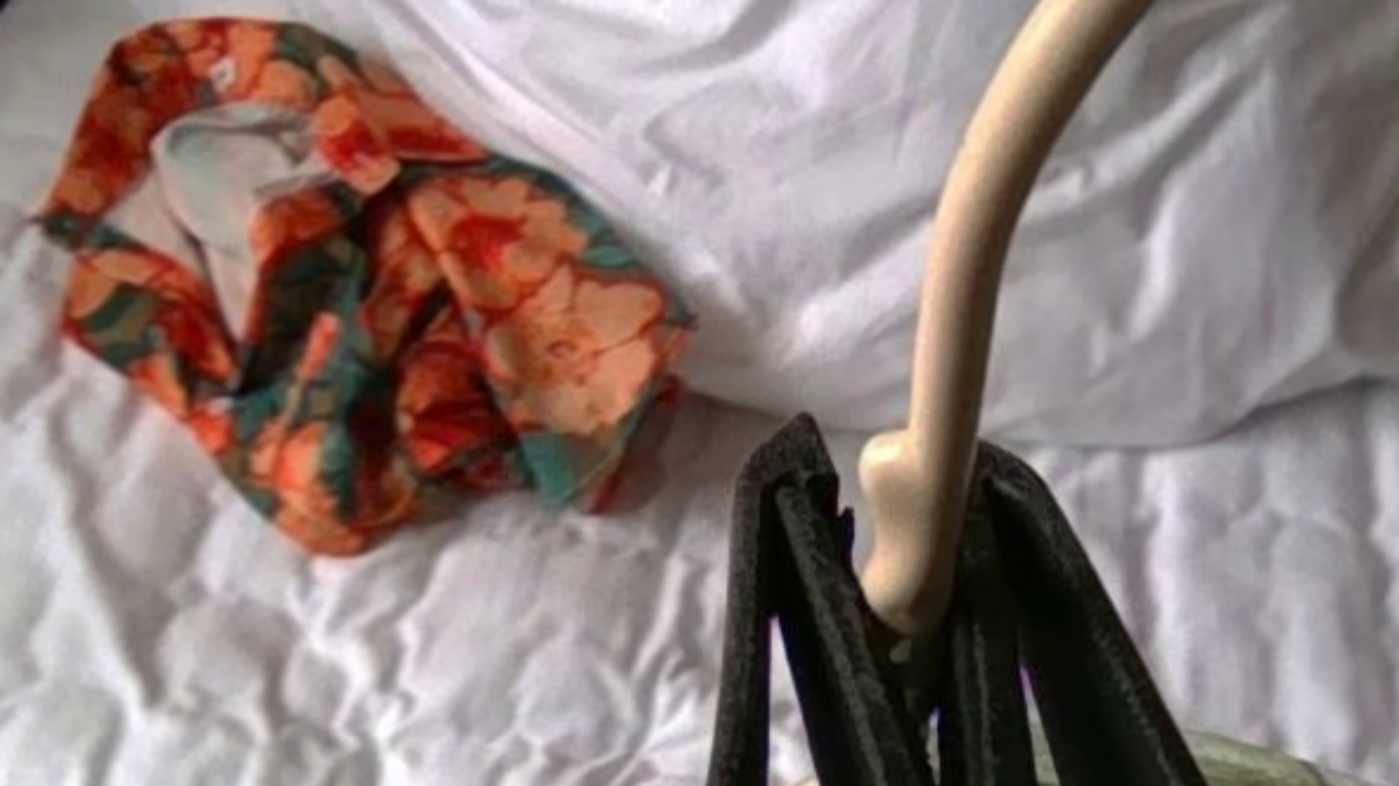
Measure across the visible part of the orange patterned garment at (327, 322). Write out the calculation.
Actual span: about 22.7 cm
Edges: (229, 479), (451, 126)
Apparent span = sqrt((451 - 229)^2 + (479 - 126)^2) = 417 px
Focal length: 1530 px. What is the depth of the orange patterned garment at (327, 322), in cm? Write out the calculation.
Distance = focal length * actual span / apparent span = 1530 * 22.7 / 417 = 83.3 cm
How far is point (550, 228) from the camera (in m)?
0.804
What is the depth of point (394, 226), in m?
0.789
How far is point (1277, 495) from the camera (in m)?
0.814
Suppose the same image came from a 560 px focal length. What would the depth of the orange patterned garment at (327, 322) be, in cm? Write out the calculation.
Distance = focal length * actual span / apparent span = 560 * 22.7 / 417 = 30.5 cm
